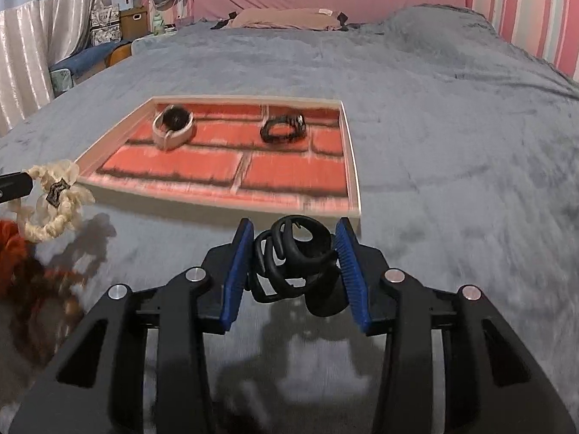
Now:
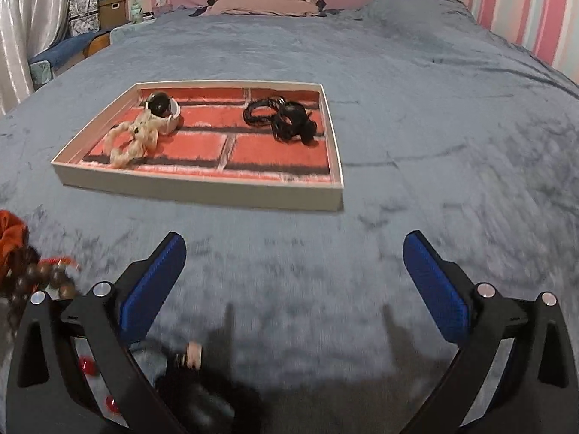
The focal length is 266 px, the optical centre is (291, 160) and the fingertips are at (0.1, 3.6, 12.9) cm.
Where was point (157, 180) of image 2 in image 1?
[168, 200]
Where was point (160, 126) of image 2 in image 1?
[175, 142]
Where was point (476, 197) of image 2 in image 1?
[498, 222]
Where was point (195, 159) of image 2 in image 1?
[209, 178]
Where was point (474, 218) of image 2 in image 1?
[495, 245]
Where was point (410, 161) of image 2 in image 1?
[432, 183]
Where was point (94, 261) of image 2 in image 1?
[100, 278]
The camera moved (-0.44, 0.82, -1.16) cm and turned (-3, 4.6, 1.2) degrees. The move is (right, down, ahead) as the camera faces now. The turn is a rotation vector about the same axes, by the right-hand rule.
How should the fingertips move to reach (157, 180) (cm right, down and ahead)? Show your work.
Same point in image 1: (168, 200)
Lens distortion: too large to triangulate
Estimated depth ≈ 22.2 cm
Right of the camera ≈ -12.3 cm
Down from the camera ≈ 1.9 cm
Offset = (right, down, depth) - fingertips = (-12.3, 1.9, 22.2) - (0.1, 3.6, 12.9) = (-12.4, -1.7, 9.3) cm
Would closing now pinch that exact spot? no
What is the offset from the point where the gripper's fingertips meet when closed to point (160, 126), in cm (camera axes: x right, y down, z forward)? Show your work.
Same point in image 1: (175, 142)
Lens distortion: too large to triangulate
Estimated depth ≈ 31.6 cm
Right of the camera ≈ -17.2 cm
Down from the camera ≈ -4.4 cm
Offset = (right, down, depth) - fingertips = (-17.2, -4.4, 31.6) - (0.1, 3.6, 12.9) = (-17.3, -8.0, 18.7) cm
Would closing now pinch that exact spot? no
